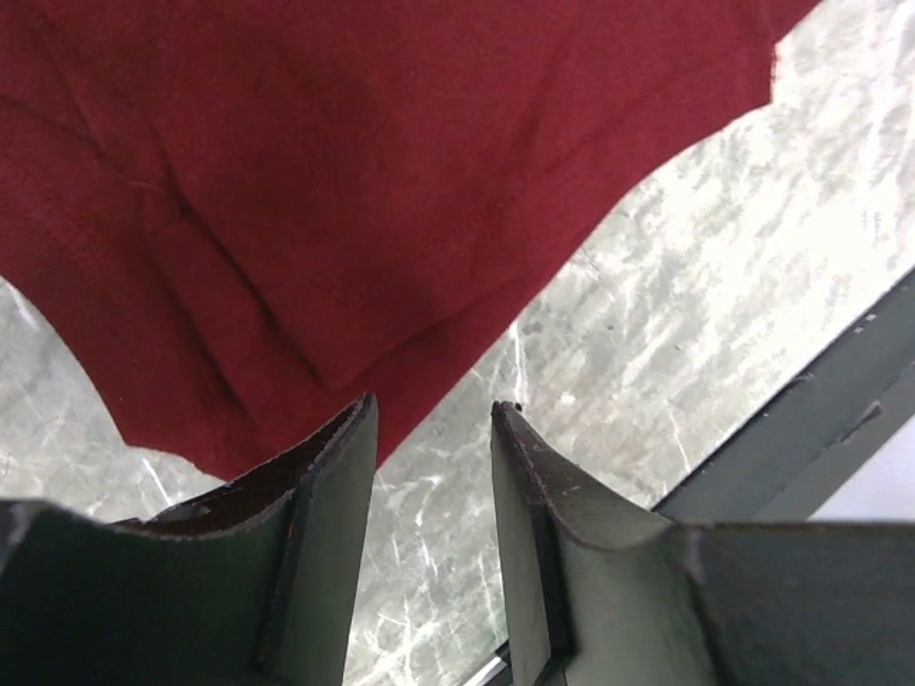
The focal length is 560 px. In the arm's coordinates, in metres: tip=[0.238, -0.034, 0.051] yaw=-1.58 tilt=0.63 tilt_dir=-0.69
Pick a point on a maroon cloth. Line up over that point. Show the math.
Maroon cloth: at (280, 207)
Spot straight below the gripper: (391, 361)
Error right in the image ≈ -0.028 m
Error up in the image ≈ 0.049 m
Image right, in the arm's axes = (cos(yaw), sin(yaw)) = (cos(-1.58), sin(-1.58)) = (-0.009, -1.000)
Image up, in the arm's axes = (-sin(yaw), cos(yaw)) = (1.000, -0.009)
Move = error right × image right + error up × image up = -0.028 × (-0.009, -1.000) + 0.049 × (1.000, -0.009) = (0.049, 0.028) m
Goal = tip + move = (0.238, -0.034) + (0.049, 0.028) = (0.287, -0.006) m
Length of the move = √(0.049² + 0.028²) = 0.056 m
Lined up to begin with (within 0.02 m)? 0.056 ≥ 0.02, so no
